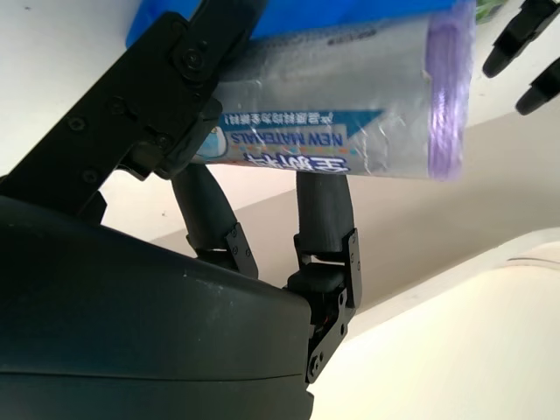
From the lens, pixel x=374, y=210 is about twenty-two inches away.
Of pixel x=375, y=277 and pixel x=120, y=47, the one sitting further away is pixel x=375, y=277.
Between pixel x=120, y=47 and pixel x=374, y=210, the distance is eighteen inches.
